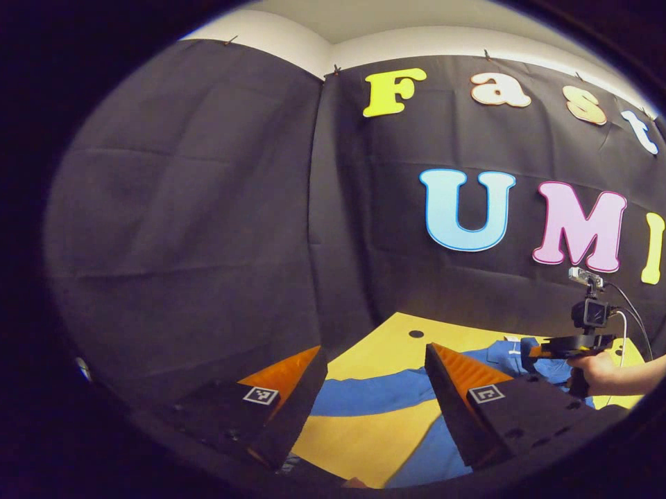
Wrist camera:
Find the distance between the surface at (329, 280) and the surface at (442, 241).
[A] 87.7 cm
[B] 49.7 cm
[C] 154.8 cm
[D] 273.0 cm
[B]
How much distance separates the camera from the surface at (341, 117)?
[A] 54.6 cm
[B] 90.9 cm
[B]
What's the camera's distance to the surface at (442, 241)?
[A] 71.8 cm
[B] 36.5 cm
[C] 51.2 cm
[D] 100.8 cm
[A]
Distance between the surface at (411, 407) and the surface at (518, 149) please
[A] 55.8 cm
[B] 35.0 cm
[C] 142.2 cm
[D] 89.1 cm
[D]
